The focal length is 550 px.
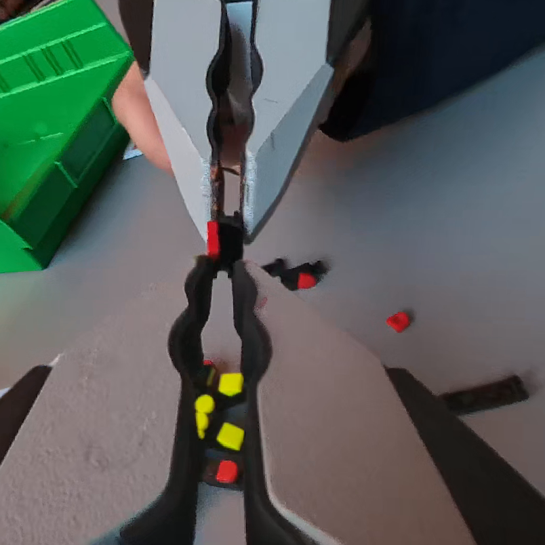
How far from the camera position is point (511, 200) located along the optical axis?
0.886ft

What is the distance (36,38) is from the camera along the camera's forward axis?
18.24 inches

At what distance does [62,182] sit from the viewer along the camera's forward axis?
14.62 inches

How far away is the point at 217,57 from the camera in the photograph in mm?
187

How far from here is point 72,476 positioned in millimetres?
71

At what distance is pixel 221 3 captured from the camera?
0.198 meters

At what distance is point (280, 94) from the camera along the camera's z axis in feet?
0.580

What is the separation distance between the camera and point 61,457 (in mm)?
74

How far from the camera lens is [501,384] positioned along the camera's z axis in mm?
203
